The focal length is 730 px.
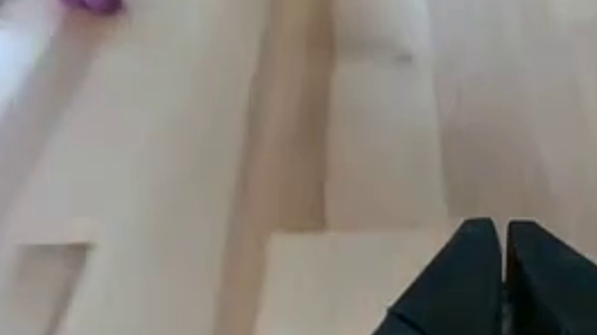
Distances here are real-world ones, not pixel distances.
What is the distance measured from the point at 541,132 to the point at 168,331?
11.0 centimetres

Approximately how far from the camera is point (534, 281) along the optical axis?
0.082 meters

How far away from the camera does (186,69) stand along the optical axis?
0.801 ft

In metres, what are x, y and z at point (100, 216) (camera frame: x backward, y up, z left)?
(-0.200, -0.012, 0.049)

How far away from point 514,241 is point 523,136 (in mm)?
114

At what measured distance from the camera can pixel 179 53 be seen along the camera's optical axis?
252 mm

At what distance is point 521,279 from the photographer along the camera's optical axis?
8.5cm

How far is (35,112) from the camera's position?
23.7 centimetres

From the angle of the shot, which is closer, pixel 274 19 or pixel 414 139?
pixel 414 139

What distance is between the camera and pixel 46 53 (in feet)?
0.858

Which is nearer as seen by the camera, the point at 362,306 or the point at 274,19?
the point at 362,306

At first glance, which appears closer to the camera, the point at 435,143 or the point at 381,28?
the point at 435,143

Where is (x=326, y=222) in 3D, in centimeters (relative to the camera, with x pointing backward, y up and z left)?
(-18.7, -1.4, -0.8)

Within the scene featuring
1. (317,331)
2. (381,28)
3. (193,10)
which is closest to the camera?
(317,331)

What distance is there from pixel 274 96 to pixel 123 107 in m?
0.045

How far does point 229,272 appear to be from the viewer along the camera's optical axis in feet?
0.590

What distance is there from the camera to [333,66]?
23.6cm

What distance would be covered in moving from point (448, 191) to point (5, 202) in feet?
0.379

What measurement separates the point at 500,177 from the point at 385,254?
3.9cm

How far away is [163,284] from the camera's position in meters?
0.180

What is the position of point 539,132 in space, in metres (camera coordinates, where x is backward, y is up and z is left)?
(-0.200, 0.010, -0.068)

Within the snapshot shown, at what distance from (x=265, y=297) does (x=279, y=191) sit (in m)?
0.034

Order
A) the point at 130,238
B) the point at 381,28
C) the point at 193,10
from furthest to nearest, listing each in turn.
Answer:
the point at 193,10
the point at 381,28
the point at 130,238
